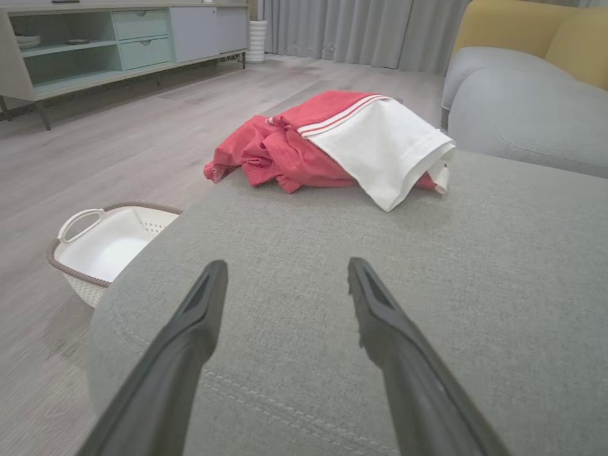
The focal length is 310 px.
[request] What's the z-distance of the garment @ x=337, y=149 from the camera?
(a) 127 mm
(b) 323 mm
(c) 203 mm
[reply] b
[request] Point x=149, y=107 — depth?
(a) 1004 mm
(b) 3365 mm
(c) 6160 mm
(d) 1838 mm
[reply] d
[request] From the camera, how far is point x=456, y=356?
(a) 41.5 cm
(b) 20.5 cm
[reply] b
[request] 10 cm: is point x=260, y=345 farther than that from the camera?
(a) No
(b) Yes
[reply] b
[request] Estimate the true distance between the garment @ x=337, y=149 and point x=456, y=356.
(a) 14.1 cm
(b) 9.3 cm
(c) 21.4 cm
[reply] c
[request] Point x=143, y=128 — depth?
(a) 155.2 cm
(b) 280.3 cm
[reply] a
